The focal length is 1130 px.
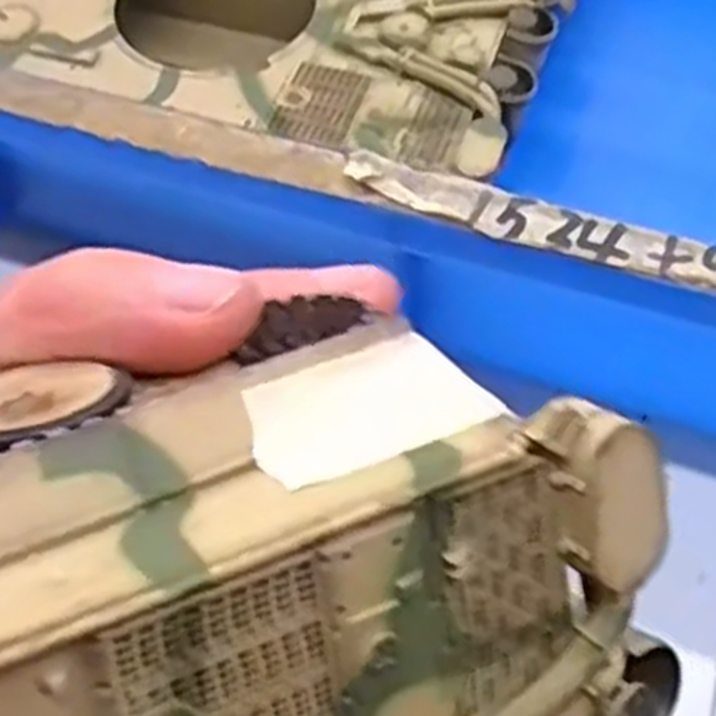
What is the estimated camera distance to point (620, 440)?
0.374ft

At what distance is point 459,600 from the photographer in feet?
0.379

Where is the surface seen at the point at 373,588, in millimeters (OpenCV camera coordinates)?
(1, 22, 110)

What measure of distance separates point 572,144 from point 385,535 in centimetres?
24.4

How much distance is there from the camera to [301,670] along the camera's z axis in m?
0.110

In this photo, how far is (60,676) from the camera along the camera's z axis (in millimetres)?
98

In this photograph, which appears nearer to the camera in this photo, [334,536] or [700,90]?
[334,536]

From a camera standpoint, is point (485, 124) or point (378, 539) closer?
point (378, 539)

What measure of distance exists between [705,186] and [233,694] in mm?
265

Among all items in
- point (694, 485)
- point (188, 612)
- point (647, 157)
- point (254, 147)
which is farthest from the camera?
point (647, 157)

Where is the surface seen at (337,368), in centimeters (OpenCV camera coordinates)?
(-0.2, 0.1, 12.4)

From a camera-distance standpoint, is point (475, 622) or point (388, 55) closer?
point (475, 622)

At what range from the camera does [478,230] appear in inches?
9.05

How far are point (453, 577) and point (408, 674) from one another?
0.035ft

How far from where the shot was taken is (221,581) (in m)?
0.102

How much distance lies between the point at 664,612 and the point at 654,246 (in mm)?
87

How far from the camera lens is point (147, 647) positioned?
0.101m

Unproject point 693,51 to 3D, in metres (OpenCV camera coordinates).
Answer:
(0.109, -0.100, 0.361)

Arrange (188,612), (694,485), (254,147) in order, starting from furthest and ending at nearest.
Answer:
(694,485), (254,147), (188,612)

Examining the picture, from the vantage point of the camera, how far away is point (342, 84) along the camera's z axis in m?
0.278

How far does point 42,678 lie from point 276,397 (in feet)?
0.123

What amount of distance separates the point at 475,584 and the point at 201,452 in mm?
31

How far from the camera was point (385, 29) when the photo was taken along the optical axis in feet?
0.941
